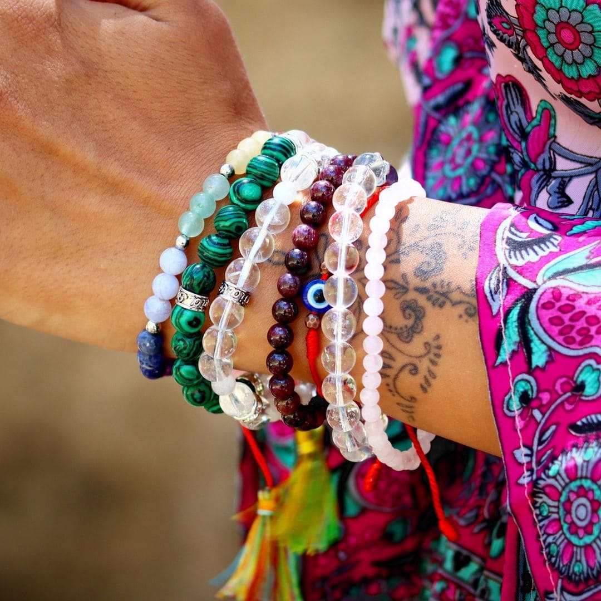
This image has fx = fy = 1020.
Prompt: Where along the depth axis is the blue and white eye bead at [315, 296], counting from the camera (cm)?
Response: It's roughly 26.5 cm from the lens.

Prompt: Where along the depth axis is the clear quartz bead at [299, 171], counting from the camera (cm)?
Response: It's roughly 27.5 cm from the lens.

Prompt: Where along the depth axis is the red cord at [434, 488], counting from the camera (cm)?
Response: It's roughly 29.0 cm from the lens.

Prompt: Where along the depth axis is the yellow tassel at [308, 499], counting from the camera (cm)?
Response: It's roughly 32.6 cm from the lens.

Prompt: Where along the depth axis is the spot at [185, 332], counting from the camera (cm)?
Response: It's roughly 27.4 cm from the lens.

